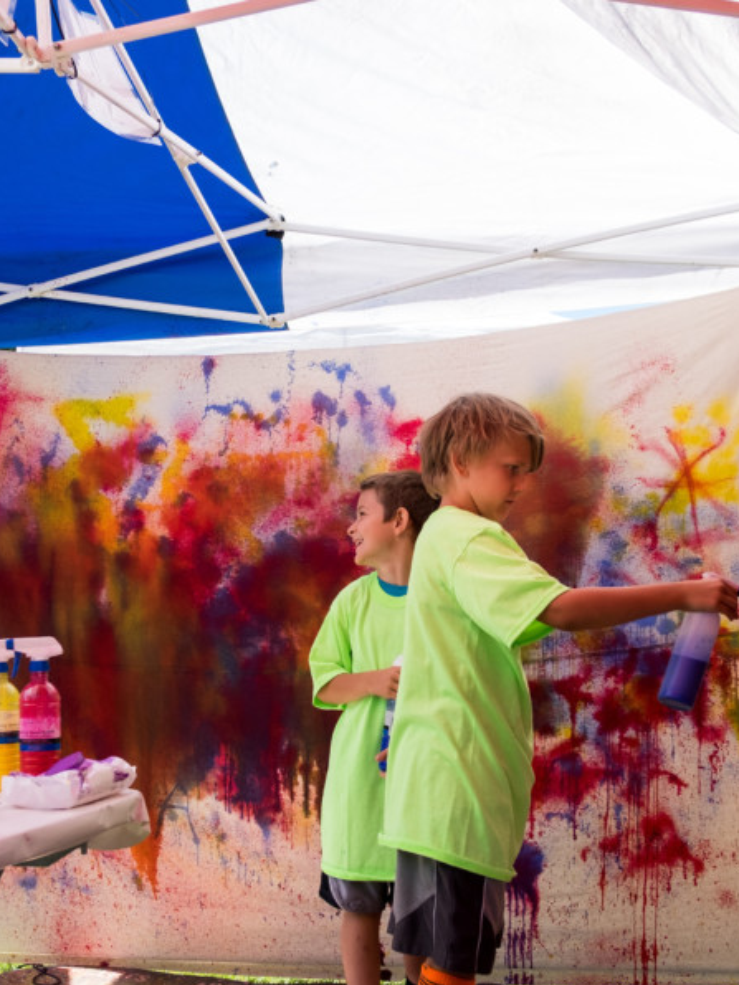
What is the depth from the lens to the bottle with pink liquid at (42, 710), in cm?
227.9
